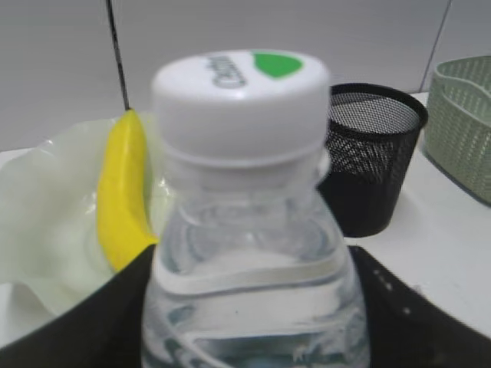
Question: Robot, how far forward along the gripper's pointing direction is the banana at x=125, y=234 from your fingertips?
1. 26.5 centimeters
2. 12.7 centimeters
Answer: 2

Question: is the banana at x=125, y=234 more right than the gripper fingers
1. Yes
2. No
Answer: 2

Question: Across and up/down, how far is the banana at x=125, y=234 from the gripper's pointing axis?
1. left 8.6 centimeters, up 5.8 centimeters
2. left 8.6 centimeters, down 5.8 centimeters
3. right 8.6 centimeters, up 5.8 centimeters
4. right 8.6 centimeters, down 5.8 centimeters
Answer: 2

